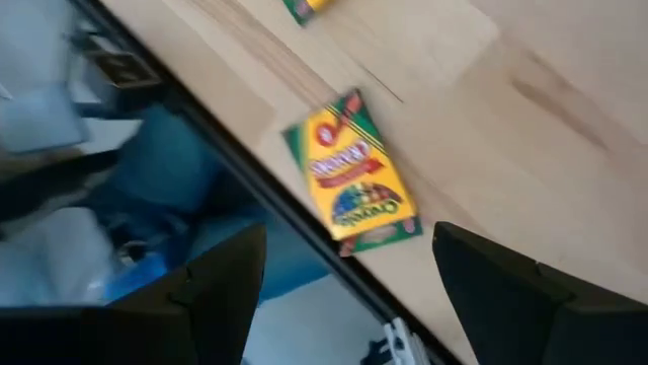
**Question:** Estimate how far from the lens the yellow crayon box near [362, 199] is. (in cm) Reply in plain English.
**Answer:** Looks like 24.9 cm.

**Question:** Measure longest side of the yellow crayon box near [362, 199]. (in cm) Reply in plain English.
**Answer:** It's 9.8 cm long.

